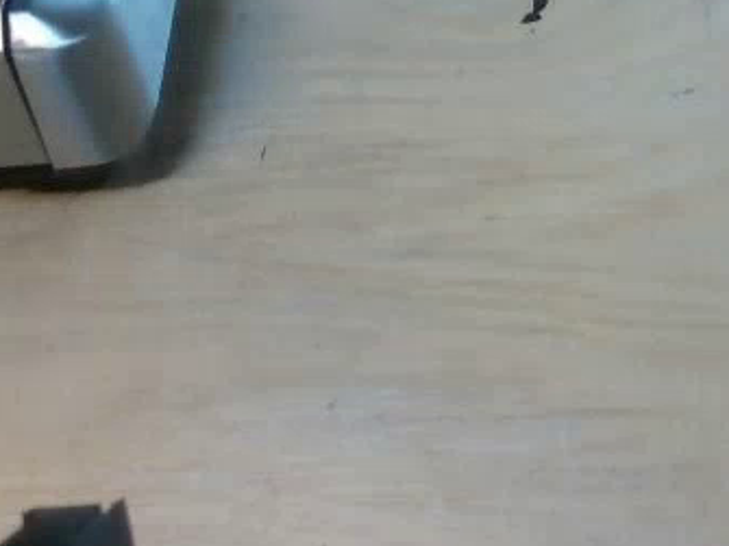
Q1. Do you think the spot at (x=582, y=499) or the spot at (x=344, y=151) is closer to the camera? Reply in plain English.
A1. The spot at (x=582, y=499) is nearer.

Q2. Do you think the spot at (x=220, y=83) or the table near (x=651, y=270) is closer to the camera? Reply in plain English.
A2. The table near (x=651, y=270) is nearer.

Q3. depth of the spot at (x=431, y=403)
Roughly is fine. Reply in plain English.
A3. Looks like 315mm.

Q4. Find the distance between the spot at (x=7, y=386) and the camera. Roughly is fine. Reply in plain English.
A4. 344mm from the camera.

